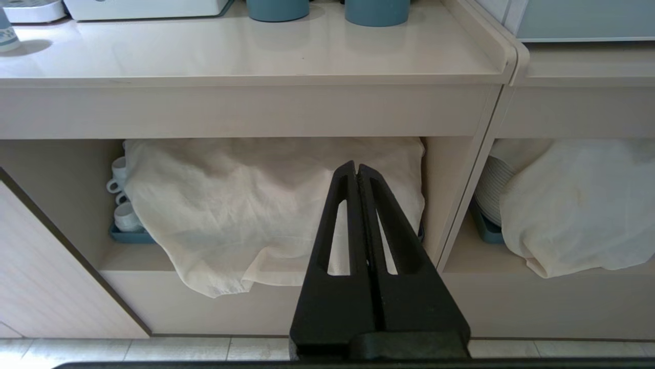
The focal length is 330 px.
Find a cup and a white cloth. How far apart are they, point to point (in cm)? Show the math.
Cup: at (126, 219), depth ≈ 83.2 cm
White cloth: at (228, 193), depth ≈ 76.5 cm
Gap across the image ≈ 28.9 cm
Depth gap = 83.2 − 76.5 = 6.7 cm
Total distance = √(gap across the image² + depth gap²) = √(28.9² + 6.7²) = 29.7 cm
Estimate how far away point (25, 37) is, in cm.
58.0
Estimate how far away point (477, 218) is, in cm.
89.5
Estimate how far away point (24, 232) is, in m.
0.684
